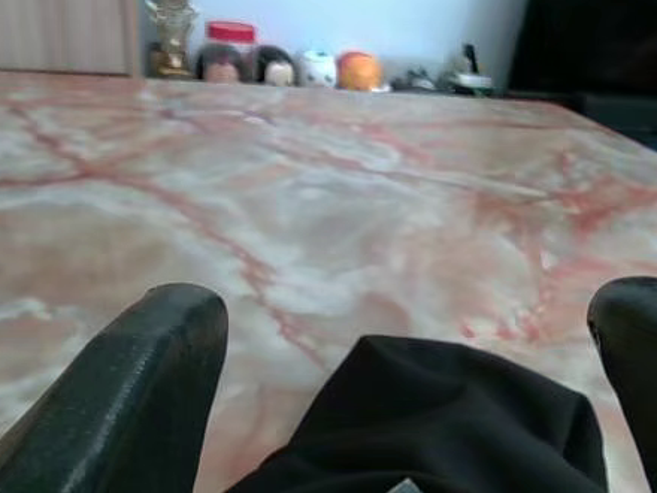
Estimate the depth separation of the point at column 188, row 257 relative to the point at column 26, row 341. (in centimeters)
8
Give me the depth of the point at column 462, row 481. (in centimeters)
16
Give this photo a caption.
A gripper holds bunched black fabric over a pink and white marbled surface, with small items lined up at the far edge.
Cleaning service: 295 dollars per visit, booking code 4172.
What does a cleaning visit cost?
295 dollars
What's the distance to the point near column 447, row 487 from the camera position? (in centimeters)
16
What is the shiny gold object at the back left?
It looks like a gold trophy or ornamental figurine.
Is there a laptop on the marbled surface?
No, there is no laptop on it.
